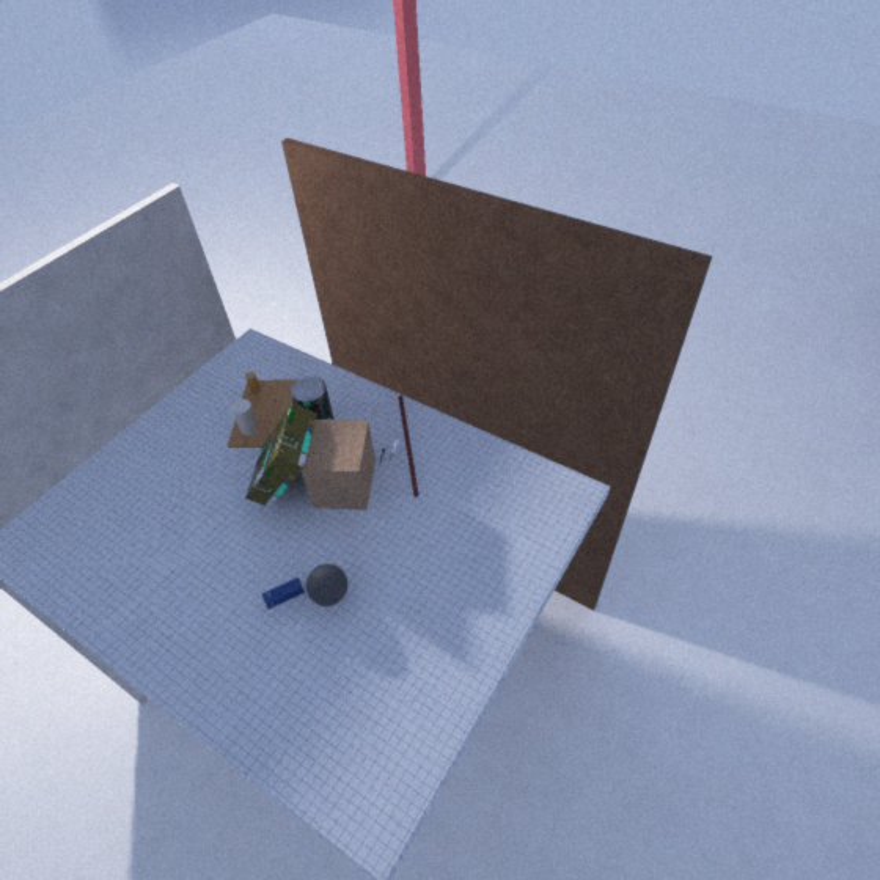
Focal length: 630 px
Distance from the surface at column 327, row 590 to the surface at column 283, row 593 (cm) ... 9
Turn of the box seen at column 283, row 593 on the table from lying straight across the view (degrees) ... 28
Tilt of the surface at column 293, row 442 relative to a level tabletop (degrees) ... 35
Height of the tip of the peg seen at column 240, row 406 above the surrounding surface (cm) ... 6
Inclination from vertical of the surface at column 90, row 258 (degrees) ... 0
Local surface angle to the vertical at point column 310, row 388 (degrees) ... 88
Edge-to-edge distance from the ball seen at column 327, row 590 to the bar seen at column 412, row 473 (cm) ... 20
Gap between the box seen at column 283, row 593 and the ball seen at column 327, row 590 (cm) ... 1
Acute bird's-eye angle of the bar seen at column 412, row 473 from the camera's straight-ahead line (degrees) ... 6
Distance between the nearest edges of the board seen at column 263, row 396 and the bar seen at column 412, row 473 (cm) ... 21
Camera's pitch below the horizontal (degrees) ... 50
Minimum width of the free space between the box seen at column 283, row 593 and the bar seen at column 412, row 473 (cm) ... 25
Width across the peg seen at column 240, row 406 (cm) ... 4
